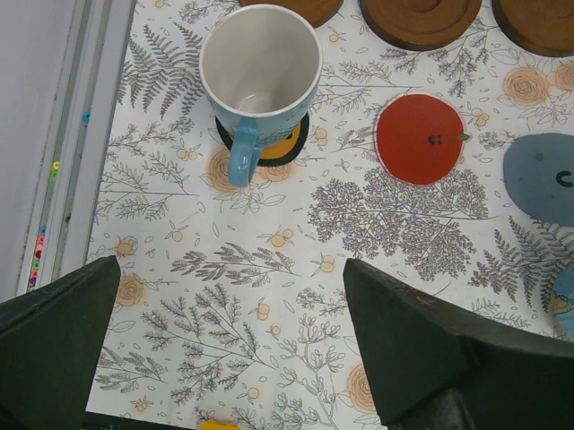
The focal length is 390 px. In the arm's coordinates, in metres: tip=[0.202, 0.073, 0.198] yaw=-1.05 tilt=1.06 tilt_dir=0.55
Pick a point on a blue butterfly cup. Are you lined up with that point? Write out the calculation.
Blue butterfly cup: pixel (260, 55)
Going straight down, the gripper lands at: (245, 281)
Offset right in the image ≈ 0.015 m
Offset up in the image ≈ 0.178 m
Image right, in the arm's axes = (cos(yaw), sin(yaw)) = (cos(-1.05), sin(-1.05)) = (0.498, -0.867)
Image up, in the arm's axes = (-sin(yaw), cos(yaw)) = (0.867, 0.498)
Move = offset right × image right + offset up × image up = 0.015 × (0.498, -0.867) + 0.178 × (0.867, 0.498) = (0.162, 0.076) m
Goal = tip + move = (0.202, 0.073) + (0.162, 0.076) = (0.364, 0.149) m
Distance to move = √(0.162² + 0.076²) = 0.179 m
Lined up (within 0.02 m)? 0.179 ≥ 0.02, so no
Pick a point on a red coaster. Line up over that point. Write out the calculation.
Red coaster: pixel (421, 134)
Going straight down, the gripper lands at: (245, 281)
Offset right in the image ≈ 0.160 m
Offset up in the image ≈ 0.131 m
Image right, in the arm's axes = (cos(yaw), sin(yaw)) = (cos(-1.05), sin(-1.05)) = (0.498, -0.867)
Image up, in the arm's axes = (-sin(yaw), cos(yaw)) = (0.867, 0.498)
Move = offset right × image right + offset up × image up = 0.160 × (0.498, -0.867) + 0.131 × (0.867, 0.498) = (0.193, -0.073) m
Goal = tip + move = (0.202, 0.073) + (0.193, -0.073) = (0.395, 0.000) m
Distance to move = √(0.193² + (-0.073)²) = 0.206 m
Lined up before moving (within 0.02 m)? 0.206 ≥ 0.02, so no
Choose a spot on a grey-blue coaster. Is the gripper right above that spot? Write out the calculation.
Grey-blue coaster: pixel (553, 170)
Going straight down, the gripper lands at: (245, 281)
Offset right in the image ≈ 0.272 m
Offset up in the image ≈ 0.096 m
Image right, in the arm's axes = (cos(yaw), sin(yaw)) = (cos(-1.05), sin(-1.05)) = (0.498, -0.867)
Image up, in the arm's axes = (-sin(yaw), cos(yaw)) = (0.867, 0.498)
Move = offset right × image right + offset up × image up = 0.272 × (0.498, -0.867) + 0.096 × (0.867, 0.498) = (0.219, -0.188) m
Goal = tip + move = (0.202, 0.073) + (0.219, -0.188) = (0.421, -0.115) m
Distance to move = √(0.219² + (-0.188)²) = 0.289 m
Lined up (within 0.02 m)? 0.289 ≥ 0.02, so no
